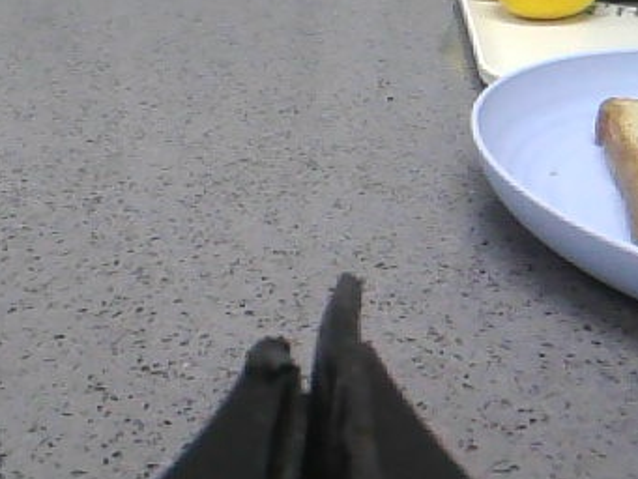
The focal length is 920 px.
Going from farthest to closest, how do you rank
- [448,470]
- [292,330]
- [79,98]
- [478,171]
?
[79,98], [478,171], [292,330], [448,470]

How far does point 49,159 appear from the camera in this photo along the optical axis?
14.57 inches

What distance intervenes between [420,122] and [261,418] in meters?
0.334

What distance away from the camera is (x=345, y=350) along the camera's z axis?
11.1 cm

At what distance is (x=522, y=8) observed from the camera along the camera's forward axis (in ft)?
1.821

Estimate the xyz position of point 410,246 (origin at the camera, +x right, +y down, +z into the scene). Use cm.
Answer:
(3.1, 0.2, 31.5)

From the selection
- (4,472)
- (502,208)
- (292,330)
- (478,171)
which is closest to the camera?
(4,472)

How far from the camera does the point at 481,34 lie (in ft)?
1.770

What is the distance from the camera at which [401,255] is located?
1.011ft

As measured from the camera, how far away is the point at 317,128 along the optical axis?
40.8cm

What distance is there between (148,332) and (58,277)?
0.044m

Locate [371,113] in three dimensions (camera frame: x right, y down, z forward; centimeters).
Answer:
(2.5, -5.9, 42.9)

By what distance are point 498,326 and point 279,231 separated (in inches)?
3.46

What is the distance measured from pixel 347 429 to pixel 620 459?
150 mm

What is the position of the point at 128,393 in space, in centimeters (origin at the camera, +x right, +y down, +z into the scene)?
(-4.9, 4.0, 24.0)

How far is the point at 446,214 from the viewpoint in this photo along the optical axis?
0.337 m

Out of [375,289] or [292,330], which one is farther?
[375,289]

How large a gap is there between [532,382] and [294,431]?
0.161 meters

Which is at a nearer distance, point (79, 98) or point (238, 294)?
point (238, 294)

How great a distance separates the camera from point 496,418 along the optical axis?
23.6 centimetres

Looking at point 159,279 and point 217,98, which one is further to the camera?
point 217,98

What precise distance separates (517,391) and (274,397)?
0.157 metres

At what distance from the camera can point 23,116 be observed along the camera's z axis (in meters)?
0.412
